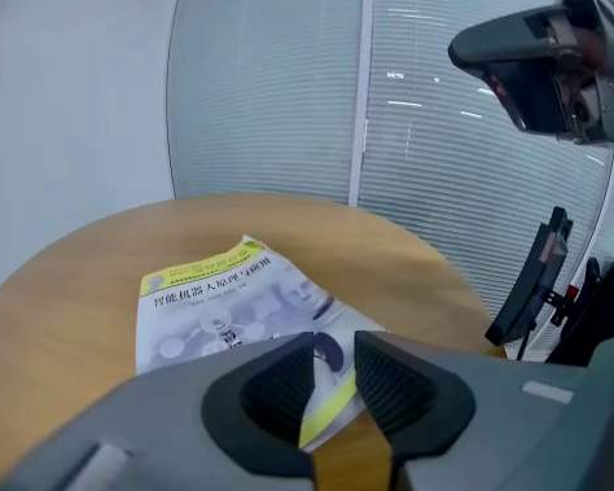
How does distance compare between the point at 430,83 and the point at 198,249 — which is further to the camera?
the point at 430,83

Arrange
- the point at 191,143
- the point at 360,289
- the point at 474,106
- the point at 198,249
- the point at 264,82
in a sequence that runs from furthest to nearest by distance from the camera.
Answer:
the point at 191,143 > the point at 264,82 > the point at 474,106 > the point at 198,249 > the point at 360,289

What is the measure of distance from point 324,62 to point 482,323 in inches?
34.81

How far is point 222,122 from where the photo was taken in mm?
810

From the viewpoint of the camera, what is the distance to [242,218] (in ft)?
1.595

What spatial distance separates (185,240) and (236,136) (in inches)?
25.93

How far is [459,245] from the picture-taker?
62.7cm

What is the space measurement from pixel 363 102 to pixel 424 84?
224mm

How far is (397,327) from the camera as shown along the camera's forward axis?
0.635ft

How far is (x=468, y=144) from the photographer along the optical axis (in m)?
0.487

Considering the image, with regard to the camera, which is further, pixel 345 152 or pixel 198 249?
pixel 345 152

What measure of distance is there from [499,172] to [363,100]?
557mm

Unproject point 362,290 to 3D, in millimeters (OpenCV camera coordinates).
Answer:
(73, 62, 252)

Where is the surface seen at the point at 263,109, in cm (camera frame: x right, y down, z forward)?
(-19.5, -56.6, 71.8)

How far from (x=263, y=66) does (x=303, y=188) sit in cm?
55.8

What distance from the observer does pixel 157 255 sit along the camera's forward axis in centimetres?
31.8

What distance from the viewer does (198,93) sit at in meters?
0.791

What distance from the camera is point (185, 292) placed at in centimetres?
22.5

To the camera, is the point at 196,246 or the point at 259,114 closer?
the point at 196,246

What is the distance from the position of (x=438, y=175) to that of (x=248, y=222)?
64.2cm

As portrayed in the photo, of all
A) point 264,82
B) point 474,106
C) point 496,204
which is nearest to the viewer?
point 474,106

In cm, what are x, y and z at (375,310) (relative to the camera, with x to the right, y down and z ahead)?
(8.0, 7.9, 21.9)

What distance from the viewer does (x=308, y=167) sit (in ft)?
2.465
